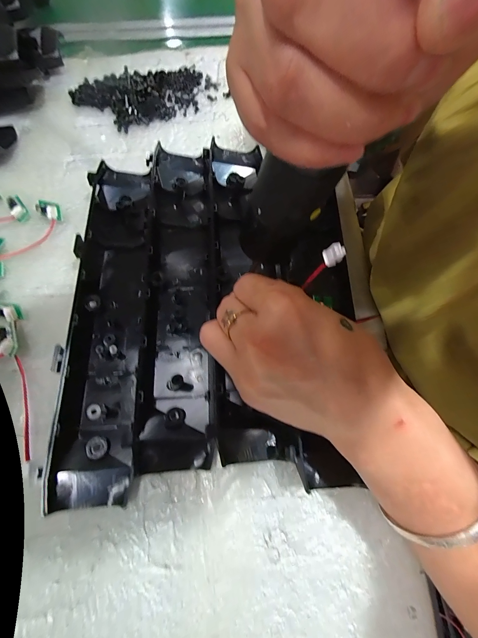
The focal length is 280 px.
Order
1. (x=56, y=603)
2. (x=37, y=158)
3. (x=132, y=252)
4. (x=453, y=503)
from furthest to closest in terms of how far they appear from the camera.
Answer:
(x=37, y=158) → (x=132, y=252) → (x=56, y=603) → (x=453, y=503)

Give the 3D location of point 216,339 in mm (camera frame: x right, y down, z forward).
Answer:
(-12, 12, 157)

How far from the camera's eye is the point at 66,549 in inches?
6.86

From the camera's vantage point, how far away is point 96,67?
0.337 meters

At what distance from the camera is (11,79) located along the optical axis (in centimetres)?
28.4

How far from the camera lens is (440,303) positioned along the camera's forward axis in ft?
0.532

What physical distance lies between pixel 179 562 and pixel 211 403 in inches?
3.73

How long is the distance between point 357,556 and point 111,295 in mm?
249

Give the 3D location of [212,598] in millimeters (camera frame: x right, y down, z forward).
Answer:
(-15, 164, 164)

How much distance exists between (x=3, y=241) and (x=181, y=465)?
0.253 metres

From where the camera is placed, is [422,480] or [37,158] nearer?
[422,480]

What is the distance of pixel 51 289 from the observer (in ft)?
0.787

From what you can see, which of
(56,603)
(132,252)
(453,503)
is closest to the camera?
(453,503)

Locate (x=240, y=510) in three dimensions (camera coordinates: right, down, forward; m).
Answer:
(0.001, 0.123, 0.179)

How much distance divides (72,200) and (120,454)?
9.42 inches

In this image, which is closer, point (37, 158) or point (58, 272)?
point (58, 272)

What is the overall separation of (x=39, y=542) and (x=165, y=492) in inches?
3.18

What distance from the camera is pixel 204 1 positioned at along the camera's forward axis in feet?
2.242

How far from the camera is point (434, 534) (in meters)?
0.129

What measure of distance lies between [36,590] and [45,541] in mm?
24

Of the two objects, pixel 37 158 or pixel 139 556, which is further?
pixel 37 158

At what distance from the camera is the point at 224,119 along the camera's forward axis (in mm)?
306

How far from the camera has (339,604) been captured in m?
0.162
